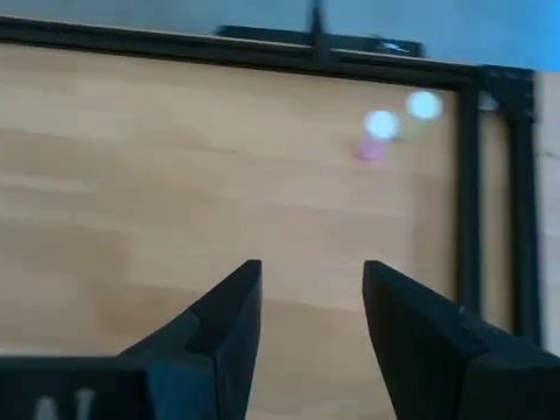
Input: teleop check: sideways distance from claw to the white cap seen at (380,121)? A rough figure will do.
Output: Right by 8 cm.
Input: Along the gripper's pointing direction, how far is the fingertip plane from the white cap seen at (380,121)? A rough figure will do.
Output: 25 cm.
